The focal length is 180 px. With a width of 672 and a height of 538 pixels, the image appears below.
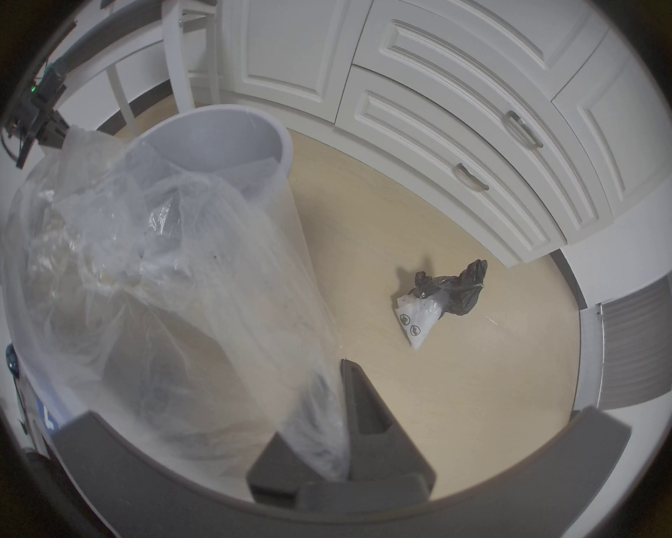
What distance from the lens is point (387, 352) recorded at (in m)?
0.348

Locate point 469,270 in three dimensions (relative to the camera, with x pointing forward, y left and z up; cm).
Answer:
(29.0, -24.7, -0.1)

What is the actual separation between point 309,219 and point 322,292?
0.569 ft

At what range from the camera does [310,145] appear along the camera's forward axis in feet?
1.637

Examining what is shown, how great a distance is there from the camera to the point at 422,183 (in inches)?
18.93

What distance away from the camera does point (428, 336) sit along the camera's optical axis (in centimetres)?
38.2

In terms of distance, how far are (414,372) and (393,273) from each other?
8.96 inches

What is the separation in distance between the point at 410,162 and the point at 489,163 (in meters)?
0.209

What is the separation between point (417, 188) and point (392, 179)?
0.083m

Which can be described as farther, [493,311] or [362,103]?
[493,311]

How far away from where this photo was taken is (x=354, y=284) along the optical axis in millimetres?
380

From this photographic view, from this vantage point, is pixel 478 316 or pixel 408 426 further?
pixel 478 316

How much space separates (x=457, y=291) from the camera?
28.4 centimetres

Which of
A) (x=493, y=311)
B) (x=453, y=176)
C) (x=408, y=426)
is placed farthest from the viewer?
(x=493, y=311)

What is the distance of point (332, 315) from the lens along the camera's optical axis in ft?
1.142

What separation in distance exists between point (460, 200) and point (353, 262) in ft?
1.253

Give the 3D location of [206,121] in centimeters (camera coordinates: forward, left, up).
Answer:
(16.4, 17.1, 19.6)

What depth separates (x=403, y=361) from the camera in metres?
0.349

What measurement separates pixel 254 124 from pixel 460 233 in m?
0.630

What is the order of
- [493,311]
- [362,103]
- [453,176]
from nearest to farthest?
1. [362,103]
2. [453,176]
3. [493,311]

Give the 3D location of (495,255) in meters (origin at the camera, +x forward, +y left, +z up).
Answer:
(0.540, -0.592, 0.055)

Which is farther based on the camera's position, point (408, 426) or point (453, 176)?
point (453, 176)

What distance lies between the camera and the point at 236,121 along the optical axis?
174 millimetres
